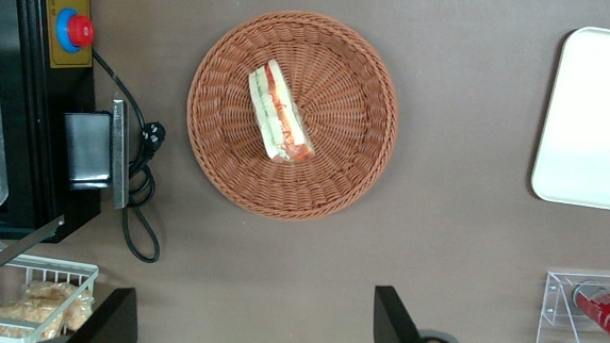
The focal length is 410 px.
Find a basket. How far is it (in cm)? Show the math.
Position in the image: (344, 80)
Endpoints: (186, 116), (397, 116)
Span in the image = 397 - 186 = 211 px
Real span ≈ 29.2 cm
Depth = focal length · real span / span in the image = 410 · 29.2 / 211 = 56.7 cm
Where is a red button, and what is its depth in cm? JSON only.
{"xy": [75, 30], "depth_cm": 52.7}
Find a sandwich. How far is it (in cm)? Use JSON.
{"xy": [279, 114], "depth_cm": 52.9}
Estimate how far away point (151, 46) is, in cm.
60.8
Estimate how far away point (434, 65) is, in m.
0.610
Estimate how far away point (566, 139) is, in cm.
62.2
